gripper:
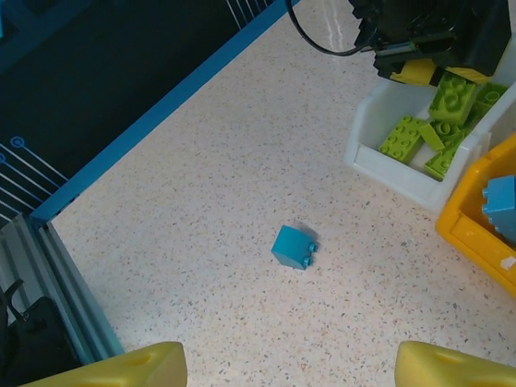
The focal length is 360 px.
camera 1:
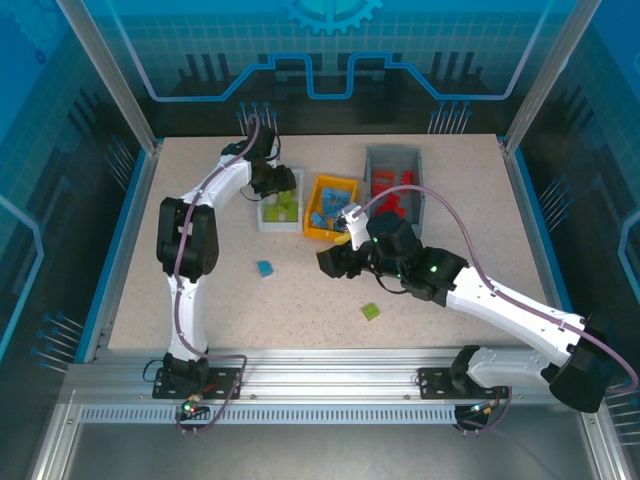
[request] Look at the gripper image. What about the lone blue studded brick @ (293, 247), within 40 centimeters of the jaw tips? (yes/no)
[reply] Yes
